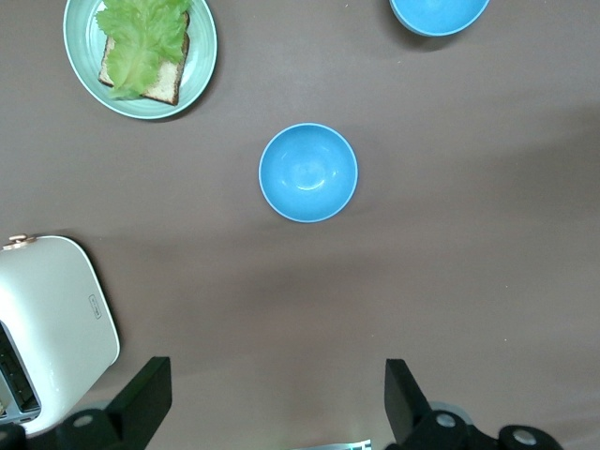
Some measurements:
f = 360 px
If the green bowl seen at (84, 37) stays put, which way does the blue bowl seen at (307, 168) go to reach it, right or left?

left

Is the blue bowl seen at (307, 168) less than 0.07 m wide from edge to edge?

no

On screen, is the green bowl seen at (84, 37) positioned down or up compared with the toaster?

up

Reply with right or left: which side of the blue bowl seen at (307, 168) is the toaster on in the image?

left

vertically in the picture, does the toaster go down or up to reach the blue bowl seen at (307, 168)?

up

